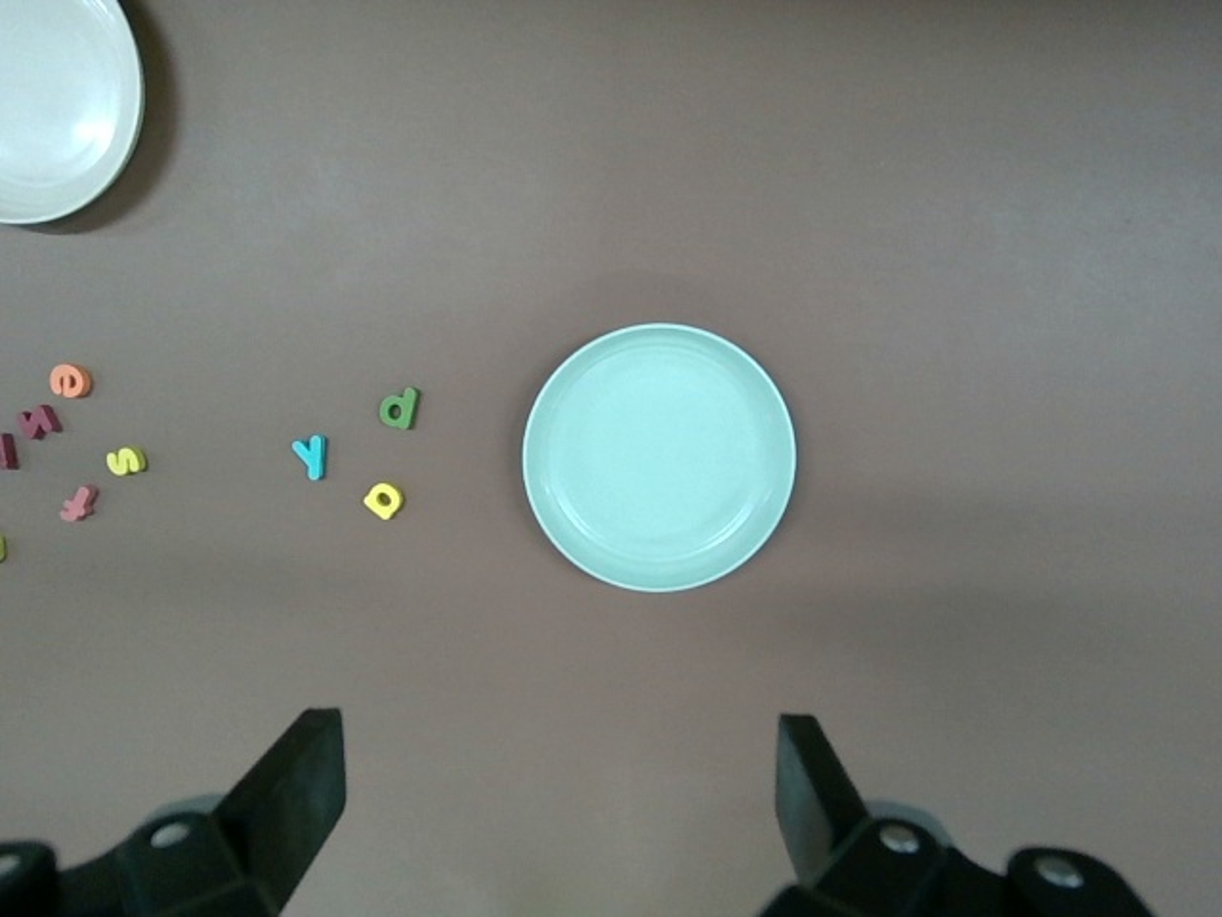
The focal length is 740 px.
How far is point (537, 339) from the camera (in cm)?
55.1
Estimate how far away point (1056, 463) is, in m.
0.555
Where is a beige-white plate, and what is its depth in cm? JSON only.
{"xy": [58, 98], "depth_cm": 52.8}
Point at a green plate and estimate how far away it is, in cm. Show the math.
Position in the image: (659, 457)
Edge pixels: (522, 457), (797, 457)
Size in pixels = 797 - 522 = 275 px
True size ≈ 20.1 cm
Depth = focal length × true size / size in pixels = 740 × 20.1 / 275 = 54.1 cm
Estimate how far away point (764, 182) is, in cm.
52.7
